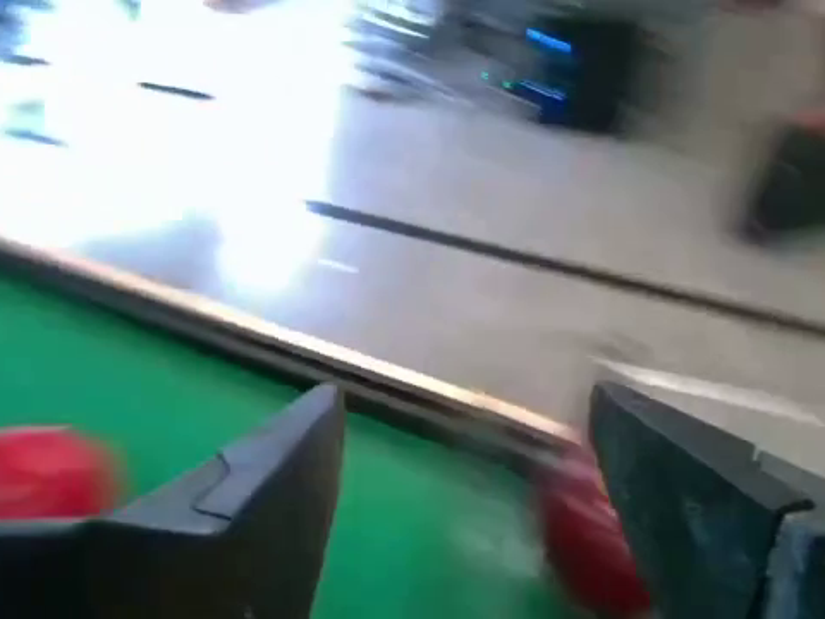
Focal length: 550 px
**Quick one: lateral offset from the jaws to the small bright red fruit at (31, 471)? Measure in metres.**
0.18 metres to the left

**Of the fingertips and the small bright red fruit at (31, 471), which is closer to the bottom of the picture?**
The small bright red fruit at (31, 471)

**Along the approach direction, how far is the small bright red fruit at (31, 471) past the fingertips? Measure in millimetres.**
Approximately 92 millimetres

